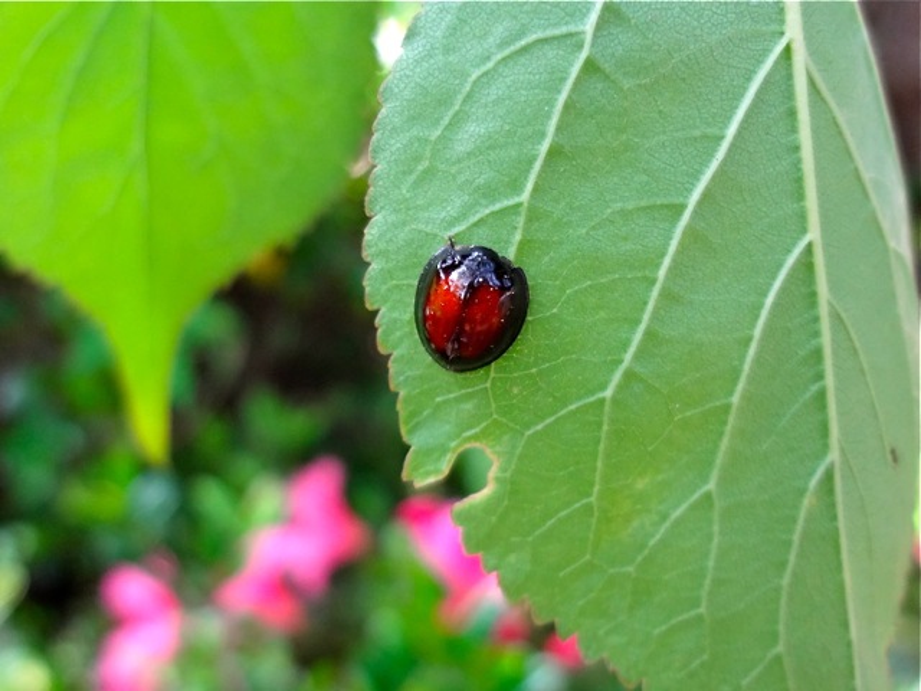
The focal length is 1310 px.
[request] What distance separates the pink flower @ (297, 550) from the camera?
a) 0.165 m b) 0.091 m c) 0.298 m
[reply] c) 0.298 m
